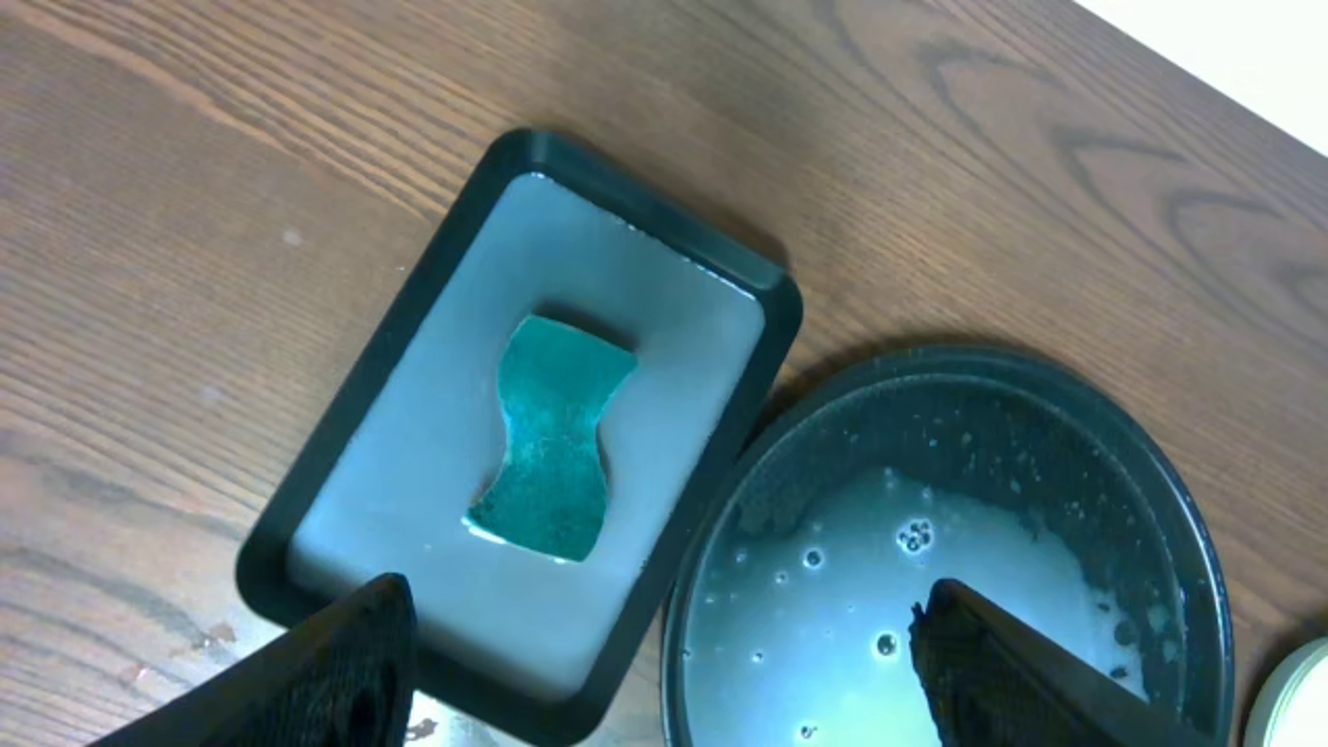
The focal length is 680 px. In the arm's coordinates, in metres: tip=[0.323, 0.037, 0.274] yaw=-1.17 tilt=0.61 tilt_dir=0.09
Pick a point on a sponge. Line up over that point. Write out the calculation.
Sponge: pixel (542, 507)
Going straight down, the gripper lands at: (559, 498)
Error right in the picture ≈ -0.009 m
Error up in the picture ≈ -0.005 m
Picture right, in the arm's axes = (cos(yaw), sin(yaw)) = (cos(-1.17), sin(-1.17)) = (0.390, -0.921)
Picture up, in the arm's axes = (-sin(yaw), cos(yaw)) = (0.921, 0.390)
Move = error right × picture right + error up × picture up = -0.009 × (0.390, -0.921) + (-0.005) × (0.921, 0.390) = (-0.008, 0.006) m
Goal = tip + move = (0.323, 0.037) + (-0.008, 0.006) = (0.315, 0.043) m
Length of the move = √((-0.008)² + 0.006²) = 0.010 m
Lined up to begin with (within 0.02 m)? 0.010 < 0.02, so yes
